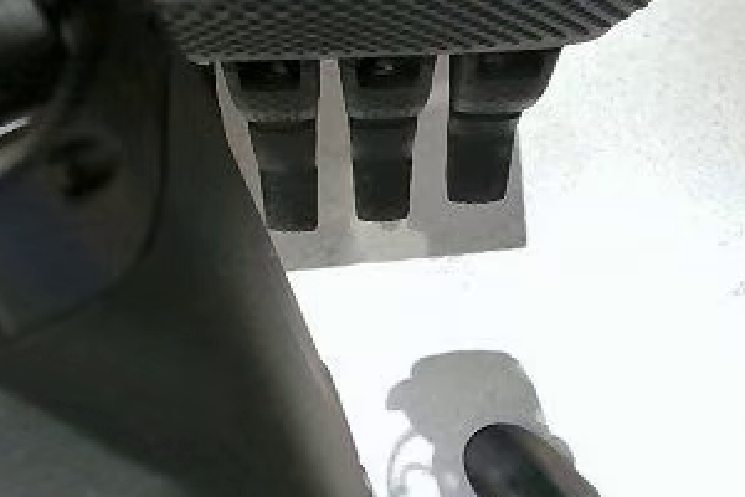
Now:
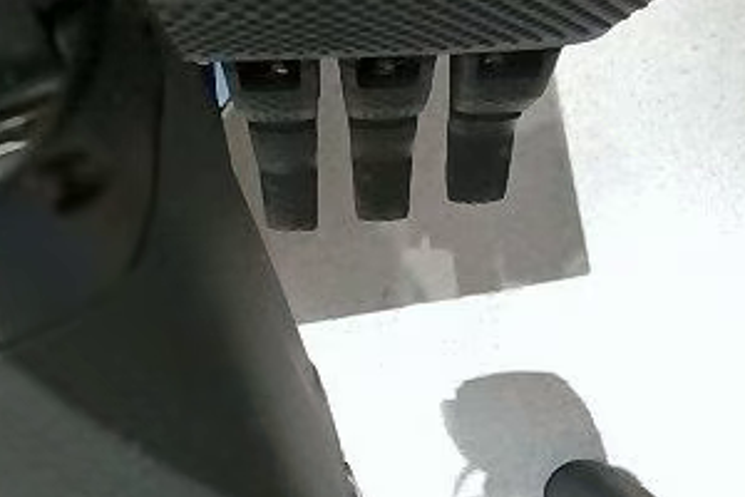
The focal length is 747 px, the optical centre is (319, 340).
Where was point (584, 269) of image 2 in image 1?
[522, 241]
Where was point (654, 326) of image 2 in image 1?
[582, 301]
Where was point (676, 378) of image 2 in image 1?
[597, 352]
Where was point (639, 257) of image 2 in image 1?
[574, 234]
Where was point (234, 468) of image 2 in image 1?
on the gripper
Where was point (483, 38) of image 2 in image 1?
on the gripper
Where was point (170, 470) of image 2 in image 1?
on the gripper
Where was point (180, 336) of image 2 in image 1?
on the gripper
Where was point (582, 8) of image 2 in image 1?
on the gripper
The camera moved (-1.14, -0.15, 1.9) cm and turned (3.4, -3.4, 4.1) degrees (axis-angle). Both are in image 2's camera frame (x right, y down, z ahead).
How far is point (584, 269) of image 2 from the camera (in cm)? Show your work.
Same point in image 1: (522, 241)
Lens distortion: small
Corrected for the turn = (522, 241) rotated by (-3.4, 3.4, -4.1) degrees = (563, 268)
Disparity in x = 563 - 584 = -21 px
Pixels from centre = 563 - 319 = 244 px
Depth = (focal length * move right - pixels from centre * move ahead) / disparity = (747 * (-1.14) - 244 * 1.9) / (-21) = (-851.58 - 463.6) / (-21) = -1315.18 / (-21) = 62.6 cm
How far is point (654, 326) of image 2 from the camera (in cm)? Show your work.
Same point in image 1: (582, 301)
Lens distortion: small
Corrected for the turn = (582, 301) rotated by (-3.4, 3.4, -4.1) degrees = (630, 324)
Disparity in x = 630 - 654 = -24 px
Pixels from centre = 630 - 319 = 311 px
Depth = (focal length * move right - pixels from centre * move ahead) / disparity = (747 * (-1.14) - 311 * 1.9) / (-24) = (-851.58 - 590.9) / (-24) = -1442.48 / (-24) = 60.1 cm
